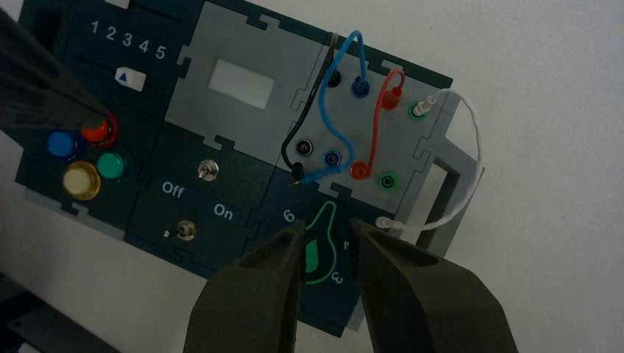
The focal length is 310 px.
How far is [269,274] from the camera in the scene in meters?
0.083

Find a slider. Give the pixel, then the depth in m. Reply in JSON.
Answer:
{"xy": [129, 77], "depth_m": 0.235}

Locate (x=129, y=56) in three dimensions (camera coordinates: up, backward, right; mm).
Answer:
(97, -249, -143)

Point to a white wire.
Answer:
(480, 147)

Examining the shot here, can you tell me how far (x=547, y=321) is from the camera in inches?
12.31

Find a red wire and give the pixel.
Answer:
[377,120]

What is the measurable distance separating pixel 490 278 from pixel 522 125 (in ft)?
0.512

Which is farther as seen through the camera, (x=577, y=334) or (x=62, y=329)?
(x=62, y=329)

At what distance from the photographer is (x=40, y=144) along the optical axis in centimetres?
26.2

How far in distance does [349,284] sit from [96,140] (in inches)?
9.15

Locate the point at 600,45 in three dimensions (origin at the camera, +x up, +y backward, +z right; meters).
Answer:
(0.125, -0.291, 0.274)

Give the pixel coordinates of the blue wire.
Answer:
(323, 108)

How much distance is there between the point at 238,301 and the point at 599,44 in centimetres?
39.4

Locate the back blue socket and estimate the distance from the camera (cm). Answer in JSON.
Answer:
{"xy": [359, 88], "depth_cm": 22.8}

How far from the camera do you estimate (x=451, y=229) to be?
0.233 metres

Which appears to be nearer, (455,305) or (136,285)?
(455,305)

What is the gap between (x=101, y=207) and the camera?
262 mm

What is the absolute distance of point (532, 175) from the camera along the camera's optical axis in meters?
0.305

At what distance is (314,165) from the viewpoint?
0.787ft

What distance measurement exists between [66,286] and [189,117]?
0.917 feet

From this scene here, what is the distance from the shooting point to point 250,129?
244 mm

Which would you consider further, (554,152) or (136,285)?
(136,285)

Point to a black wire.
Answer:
(302, 120)
